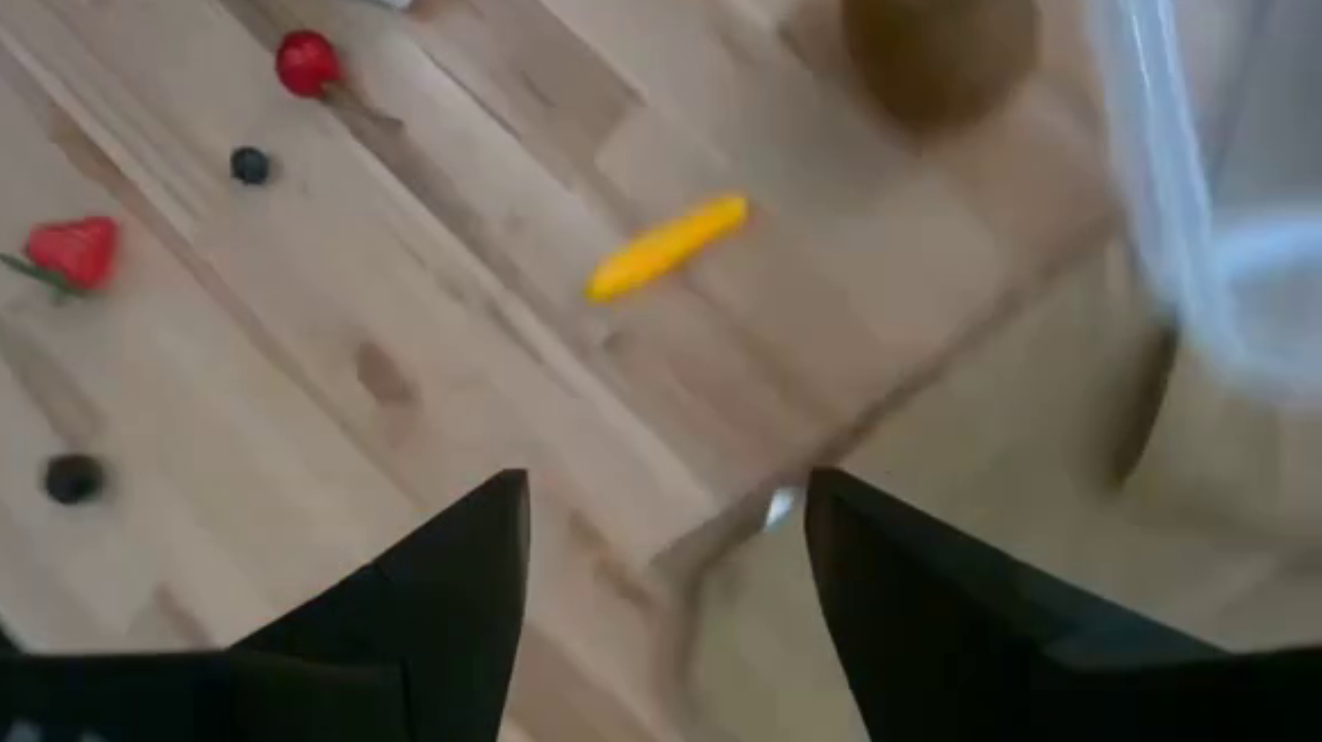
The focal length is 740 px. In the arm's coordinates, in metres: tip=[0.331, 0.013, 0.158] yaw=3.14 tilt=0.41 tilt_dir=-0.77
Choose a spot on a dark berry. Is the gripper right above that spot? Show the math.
Dark berry: pixel (76, 474)
Going straight down, the gripper lands at: (776, 391)
Error right in the image ~ -0.313 m
Error up in the image ~ -0.045 m
Image right, in the arm's axes = (cos(yaw), sin(yaw)) = (cos(3.14), sin(3.14)) = (-1.000, 0.002)
Image up, in the arm's axes = (-sin(yaw), cos(yaw)) = (-0.002, -1.000)
Move = error right * image right + error up * image up = -0.313 * (-1.000, 0.002) + (-0.045) * (-0.002, -1.000) = (0.313, 0.044) m
Goal = tip + move = (0.331, 0.013) + (0.313, 0.044) = (0.644, 0.057) m
Distance to move = sqrt(0.313**2 + 0.044**2) = 0.316 m
Lined up (within 0.02 m)? 0.316 >= 0.02, so no
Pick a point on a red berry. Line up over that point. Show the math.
Red berry: pixel (308, 64)
Going straight down, the gripper lands at: (776, 391)
Error right in the image ~ -0.177 m
Error up in the image ~ 0.125 m
Image right, in the arm's axes = (cos(yaw), sin(yaw)) = (cos(3.14), sin(3.14)) = (-1.000, 0.002)
Image up, in the arm's axes = (-sin(yaw), cos(yaw)) = (-0.002, -1.000)
Move = error right * image right + error up * image up = -0.177 * (-1.000, 0.002) + 0.125 * (-0.002, -1.000) = (0.177, -0.125) m
Goal = tip + move = (0.331, 0.013) + (0.177, -0.125) = (0.508, -0.112) m
Distance to move = sqrt(0.177**2 + (-0.125)**2) = 0.217 m
Lined up before moving (within 0.02 m)? 0.217 >= 0.02, so no
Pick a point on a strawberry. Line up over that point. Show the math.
Strawberry: pixel (71, 246)
Going straight down, the gripper lands at: (776, 391)
Error right in the image ~ -0.296 m
Error up in the image ~ 0.058 m
Image right, in the arm's axes = (cos(yaw), sin(yaw)) = (cos(3.14), sin(3.14)) = (-1.000, 0.002)
Image up, in the arm's axes = (-sin(yaw), cos(yaw)) = (-0.002, -1.000)
Move = error right * image right + error up * image up = -0.296 * (-1.000, 0.002) + 0.058 * (-0.002, -1.000) = (0.296, -0.059) m
Goal = tip + move = (0.331, 0.013) + (0.296, -0.059) = (0.627, -0.046) m
Distance to move = sqrt(0.296**2 + (-0.059)**2) = 0.302 m
Lined up before moving (within 0.02 m)? 0.302 >= 0.02, so no
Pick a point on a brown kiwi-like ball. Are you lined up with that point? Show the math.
Brown kiwi-like ball: pixel (940, 17)
Going straight down, the gripper lands at: (776, 391)
Error right in the image ~ 0.047 m
Error up in the image ~ 0.110 m
Image right, in the arm's axes = (cos(yaw), sin(yaw)) = (cos(3.14), sin(3.14)) = (-1.000, 0.002)
Image up, in the arm's axes = (-sin(yaw), cos(yaw)) = (-0.002, -1.000)
Move = error right * image right + error up * image up = 0.047 * (-1.000, 0.002) + 0.110 * (-0.002, -1.000) = (-0.047, -0.110) m
Goal = tip + move = (0.331, 0.013) + (-0.047, -0.110) = (0.284, -0.097) m
Distance to move = sqrt((-0.047)**2 + (-0.110)**2) = 0.120 m
Lined up (within 0.02 m)? 0.120 >= 0.02, so no
